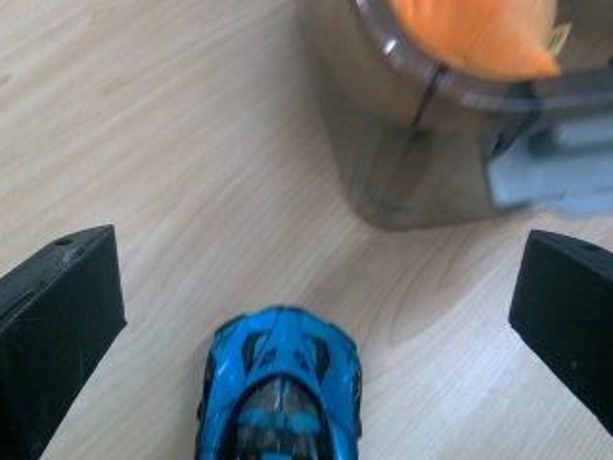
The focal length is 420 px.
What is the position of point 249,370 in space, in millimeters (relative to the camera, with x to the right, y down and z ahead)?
(-24, 60, 175)

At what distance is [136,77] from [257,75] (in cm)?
7.7

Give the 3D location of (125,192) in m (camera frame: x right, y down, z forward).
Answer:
(-0.101, -0.021, 0.225)

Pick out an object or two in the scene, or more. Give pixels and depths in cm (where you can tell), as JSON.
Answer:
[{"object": "car", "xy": [284, 393], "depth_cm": 17.0}, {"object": "container", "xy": [408, 156]}]

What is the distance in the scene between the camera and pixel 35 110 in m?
0.241

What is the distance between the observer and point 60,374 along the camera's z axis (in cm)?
6.7

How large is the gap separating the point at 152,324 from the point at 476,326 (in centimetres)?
16.1

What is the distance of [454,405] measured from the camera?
0.198 meters

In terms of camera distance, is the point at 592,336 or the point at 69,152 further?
the point at 69,152

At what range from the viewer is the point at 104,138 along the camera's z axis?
23.6 centimetres

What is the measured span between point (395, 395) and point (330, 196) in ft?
0.350

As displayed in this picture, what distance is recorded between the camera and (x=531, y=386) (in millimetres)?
204

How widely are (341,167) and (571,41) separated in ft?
0.615

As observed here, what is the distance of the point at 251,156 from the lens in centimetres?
23.9

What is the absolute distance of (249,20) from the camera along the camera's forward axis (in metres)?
0.280

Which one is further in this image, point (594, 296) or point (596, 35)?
point (596, 35)

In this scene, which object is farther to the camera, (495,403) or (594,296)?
(495,403)

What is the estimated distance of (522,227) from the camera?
23.6 centimetres
